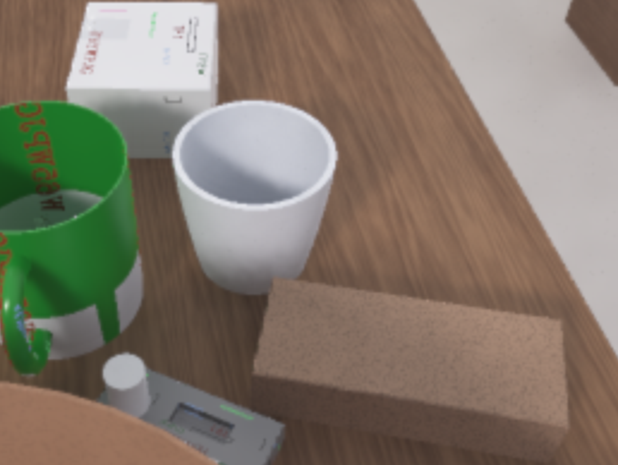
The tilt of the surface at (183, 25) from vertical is 90°.
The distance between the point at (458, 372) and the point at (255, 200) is 0.15 m.
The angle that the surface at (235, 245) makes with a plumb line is 7°.
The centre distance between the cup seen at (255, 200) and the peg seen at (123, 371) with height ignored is 0.11 m.
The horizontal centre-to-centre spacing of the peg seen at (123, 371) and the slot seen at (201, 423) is 0.03 m.
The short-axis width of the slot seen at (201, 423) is 0.01 m.
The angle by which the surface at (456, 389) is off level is 0°.
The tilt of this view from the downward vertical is 43°.
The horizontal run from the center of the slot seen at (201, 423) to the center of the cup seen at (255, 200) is 0.11 m.
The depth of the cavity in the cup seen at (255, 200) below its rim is 0.06 m.
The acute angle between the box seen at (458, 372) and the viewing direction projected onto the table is 86°.
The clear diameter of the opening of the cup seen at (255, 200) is 0.07 m.
